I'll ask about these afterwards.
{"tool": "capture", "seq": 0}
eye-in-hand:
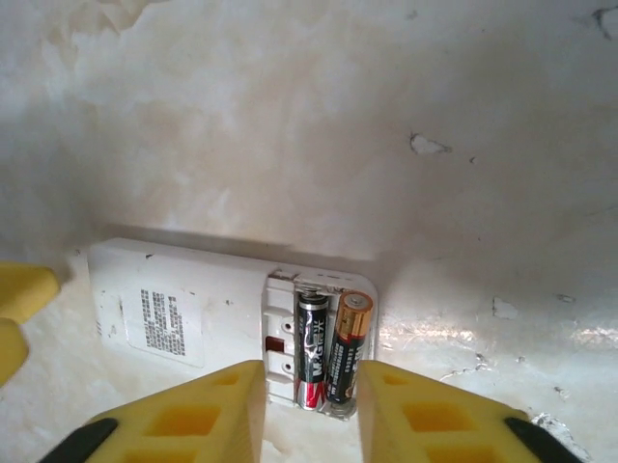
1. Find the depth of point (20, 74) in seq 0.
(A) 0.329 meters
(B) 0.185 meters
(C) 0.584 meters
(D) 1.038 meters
(B) 0.185 meters
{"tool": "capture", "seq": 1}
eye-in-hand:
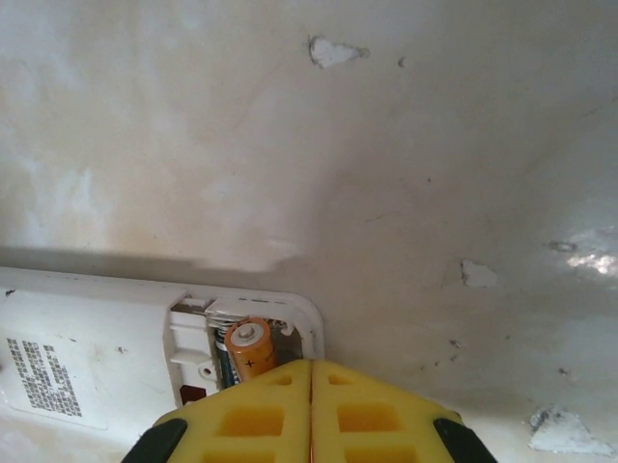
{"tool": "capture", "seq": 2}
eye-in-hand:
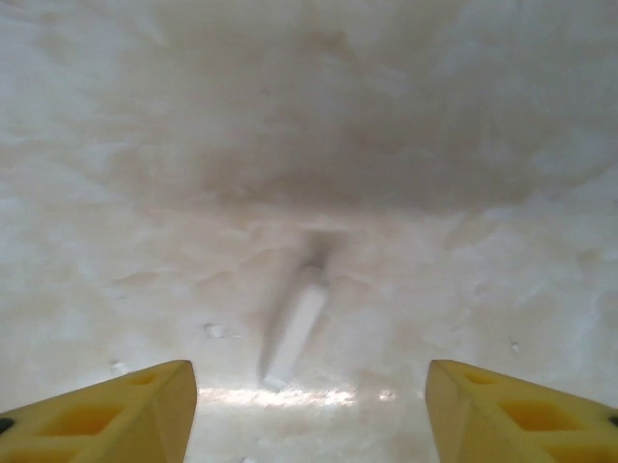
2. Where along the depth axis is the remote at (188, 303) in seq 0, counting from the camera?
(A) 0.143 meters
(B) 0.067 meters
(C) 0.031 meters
(A) 0.143 meters
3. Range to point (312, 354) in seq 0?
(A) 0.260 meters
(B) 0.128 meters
(B) 0.128 meters
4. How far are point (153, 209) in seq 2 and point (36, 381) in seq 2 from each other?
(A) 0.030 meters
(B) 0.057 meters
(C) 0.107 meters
(C) 0.107 meters
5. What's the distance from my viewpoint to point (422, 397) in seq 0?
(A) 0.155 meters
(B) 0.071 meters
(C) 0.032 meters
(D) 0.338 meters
(B) 0.071 meters
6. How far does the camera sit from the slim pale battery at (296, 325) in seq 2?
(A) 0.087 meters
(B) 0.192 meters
(B) 0.192 meters
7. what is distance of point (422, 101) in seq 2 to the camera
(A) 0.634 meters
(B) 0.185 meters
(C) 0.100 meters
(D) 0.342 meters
(B) 0.185 meters
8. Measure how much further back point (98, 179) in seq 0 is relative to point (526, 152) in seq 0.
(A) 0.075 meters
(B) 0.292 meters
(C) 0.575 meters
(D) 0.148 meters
(A) 0.075 meters
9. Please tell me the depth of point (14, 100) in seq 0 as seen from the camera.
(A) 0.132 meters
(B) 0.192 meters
(B) 0.192 meters
